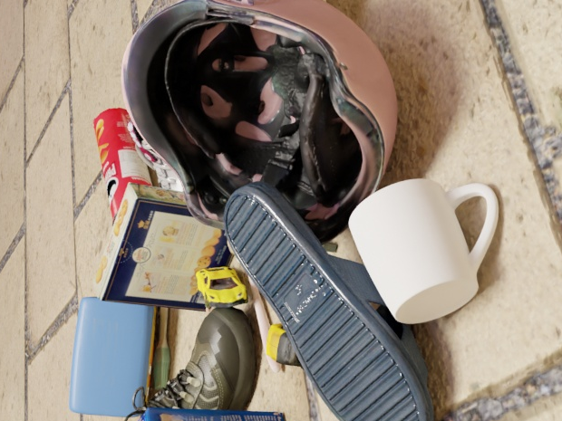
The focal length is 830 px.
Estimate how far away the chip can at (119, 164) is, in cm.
126.0
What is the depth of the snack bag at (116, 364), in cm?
116.4
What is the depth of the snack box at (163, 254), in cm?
98.2
